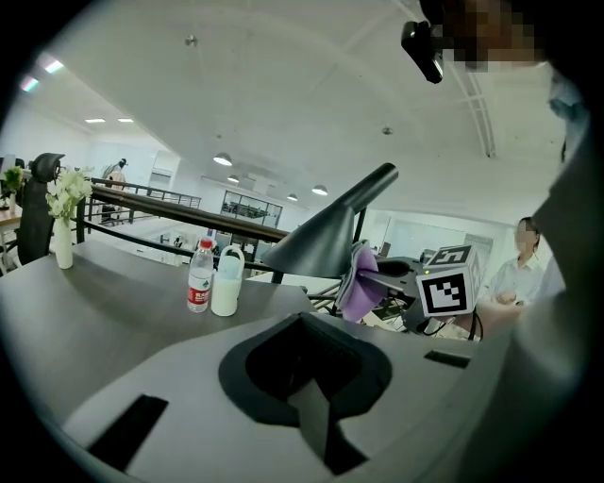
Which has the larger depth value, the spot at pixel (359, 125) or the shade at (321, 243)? The farther one is the spot at pixel (359, 125).
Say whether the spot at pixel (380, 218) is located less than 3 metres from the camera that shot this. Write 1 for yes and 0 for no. 0
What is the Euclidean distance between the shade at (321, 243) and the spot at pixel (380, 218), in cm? That's roughly 546.2 centimetres.
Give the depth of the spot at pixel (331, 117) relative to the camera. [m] Looks like 2.376 metres.
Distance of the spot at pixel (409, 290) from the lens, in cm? The spot at pixel (409, 290) sits about 16.8 centimetres away.
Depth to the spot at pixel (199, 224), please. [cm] The camera is 62.1 centimetres from the spot at pixel (199, 224).
